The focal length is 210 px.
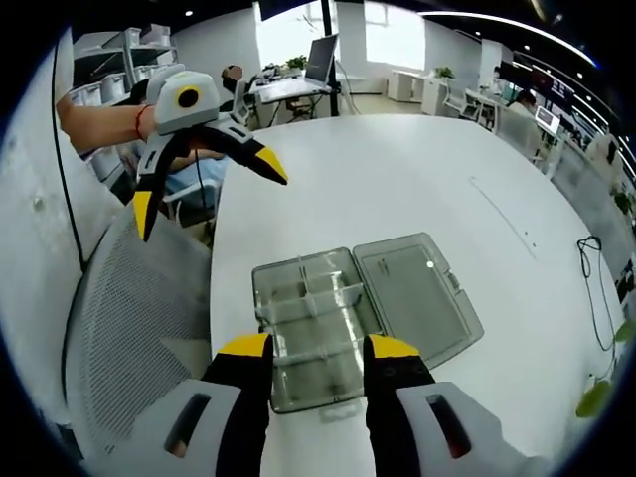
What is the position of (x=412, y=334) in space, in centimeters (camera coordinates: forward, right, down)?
(19.0, 9.9, 9.6)

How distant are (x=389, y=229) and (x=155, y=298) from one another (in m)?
0.35

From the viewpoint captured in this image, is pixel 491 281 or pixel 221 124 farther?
pixel 491 281

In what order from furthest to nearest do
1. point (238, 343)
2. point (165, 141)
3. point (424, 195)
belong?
point (424, 195) → point (165, 141) → point (238, 343)

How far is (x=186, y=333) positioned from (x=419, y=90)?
5169 millimetres

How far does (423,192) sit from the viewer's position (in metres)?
0.37

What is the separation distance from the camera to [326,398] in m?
0.17

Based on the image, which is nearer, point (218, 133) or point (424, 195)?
point (218, 133)

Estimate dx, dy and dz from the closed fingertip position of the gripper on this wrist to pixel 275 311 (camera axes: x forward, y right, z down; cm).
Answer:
(8.3, -4.9, 1.0)

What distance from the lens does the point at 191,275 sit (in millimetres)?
269

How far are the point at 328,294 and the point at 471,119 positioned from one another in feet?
12.37

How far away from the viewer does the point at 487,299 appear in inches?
8.73

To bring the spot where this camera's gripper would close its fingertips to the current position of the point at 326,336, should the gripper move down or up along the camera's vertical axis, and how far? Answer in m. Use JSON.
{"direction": "down", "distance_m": 0.044}

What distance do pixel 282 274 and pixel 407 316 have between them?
0.500 ft

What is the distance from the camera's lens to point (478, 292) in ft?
0.76

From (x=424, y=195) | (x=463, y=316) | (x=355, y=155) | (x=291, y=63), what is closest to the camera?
(x=463, y=316)

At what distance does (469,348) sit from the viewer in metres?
0.19

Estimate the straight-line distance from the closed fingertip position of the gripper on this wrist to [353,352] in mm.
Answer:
106

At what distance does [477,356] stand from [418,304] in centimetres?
11.6

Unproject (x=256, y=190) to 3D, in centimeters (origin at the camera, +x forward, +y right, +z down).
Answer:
(41.1, -12.8, -10.9)

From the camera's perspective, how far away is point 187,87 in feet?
0.45

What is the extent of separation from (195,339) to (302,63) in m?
3.38

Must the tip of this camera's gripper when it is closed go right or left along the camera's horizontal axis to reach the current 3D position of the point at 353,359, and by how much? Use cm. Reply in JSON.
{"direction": "right", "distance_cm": 3.3}

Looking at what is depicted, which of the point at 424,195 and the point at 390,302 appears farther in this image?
the point at 424,195

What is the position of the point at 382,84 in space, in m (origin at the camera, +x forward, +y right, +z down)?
(3.671, 1.454, -3.641)

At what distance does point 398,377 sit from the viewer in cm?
6.4

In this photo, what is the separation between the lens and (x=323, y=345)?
214mm
